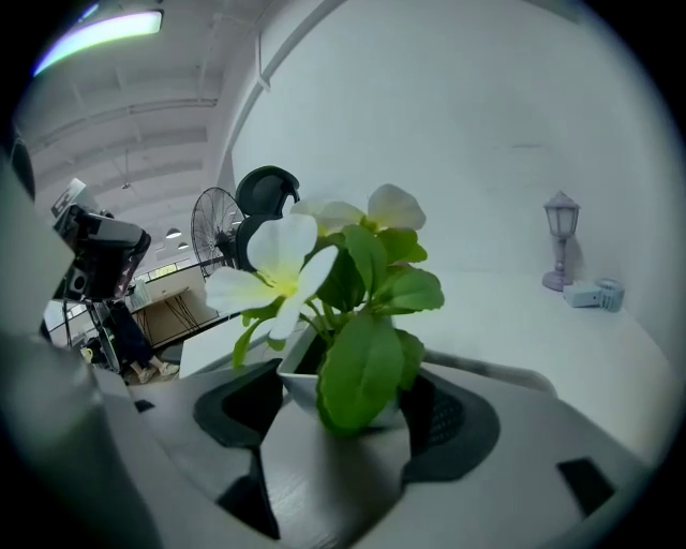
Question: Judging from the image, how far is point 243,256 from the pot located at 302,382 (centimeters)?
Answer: 36.8 cm.

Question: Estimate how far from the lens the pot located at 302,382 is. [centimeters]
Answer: 7.9 cm.

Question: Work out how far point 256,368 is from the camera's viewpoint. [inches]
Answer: 3.2 in.

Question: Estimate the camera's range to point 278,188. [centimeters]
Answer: 50.5 cm.

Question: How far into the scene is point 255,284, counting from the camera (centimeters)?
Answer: 9.4 cm.

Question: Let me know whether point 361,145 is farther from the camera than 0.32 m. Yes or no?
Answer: Yes.

